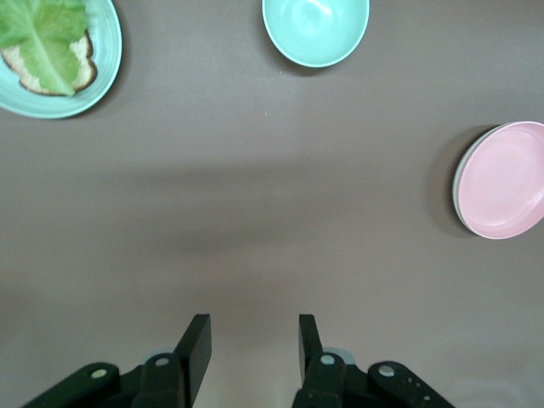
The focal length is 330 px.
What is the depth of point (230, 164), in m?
0.492
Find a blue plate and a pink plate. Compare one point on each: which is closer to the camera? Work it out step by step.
Blue plate: at (316, 33), depth: about 44.2 cm
Pink plate: at (499, 176), depth: about 55.3 cm
Comparison: 44.2 < 55.3
Closer to the camera: blue plate
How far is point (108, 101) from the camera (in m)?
0.444
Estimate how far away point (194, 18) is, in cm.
43.1
